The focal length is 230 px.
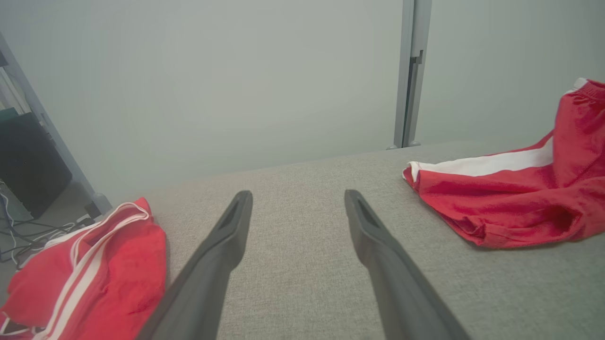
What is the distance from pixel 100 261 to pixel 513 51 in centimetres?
95.2

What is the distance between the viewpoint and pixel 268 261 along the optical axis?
224 mm

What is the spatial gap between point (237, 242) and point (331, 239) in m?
0.172

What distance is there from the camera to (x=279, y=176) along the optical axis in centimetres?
38.1

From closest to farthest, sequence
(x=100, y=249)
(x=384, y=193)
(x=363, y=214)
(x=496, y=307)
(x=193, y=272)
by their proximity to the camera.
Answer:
1. (x=193, y=272)
2. (x=363, y=214)
3. (x=496, y=307)
4. (x=100, y=249)
5. (x=384, y=193)

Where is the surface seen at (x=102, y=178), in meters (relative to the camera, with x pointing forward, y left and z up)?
(0.668, 0.593, 0.009)

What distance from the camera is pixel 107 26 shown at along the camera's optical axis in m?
0.493

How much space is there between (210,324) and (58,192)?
6.021 feet

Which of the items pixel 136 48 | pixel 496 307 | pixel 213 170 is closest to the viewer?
pixel 496 307

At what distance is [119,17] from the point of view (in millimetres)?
488

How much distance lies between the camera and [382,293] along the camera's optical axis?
0.225 ft

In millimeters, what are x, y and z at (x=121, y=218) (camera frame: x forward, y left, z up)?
(239, 191, -39)

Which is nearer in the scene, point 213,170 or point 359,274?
point 359,274

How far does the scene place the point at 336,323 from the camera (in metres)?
0.170

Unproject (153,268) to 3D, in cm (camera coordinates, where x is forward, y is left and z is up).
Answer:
(20.7, 13.5, -7.9)

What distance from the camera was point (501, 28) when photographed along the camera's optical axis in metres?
0.573

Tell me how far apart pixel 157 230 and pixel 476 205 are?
337 mm

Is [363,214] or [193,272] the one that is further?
[363,214]

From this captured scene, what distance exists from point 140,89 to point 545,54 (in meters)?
1.096

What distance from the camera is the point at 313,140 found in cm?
67.7

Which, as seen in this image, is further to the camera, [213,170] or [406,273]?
[213,170]

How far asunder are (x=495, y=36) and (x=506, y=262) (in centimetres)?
68.4

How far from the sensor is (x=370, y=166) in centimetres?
36.8
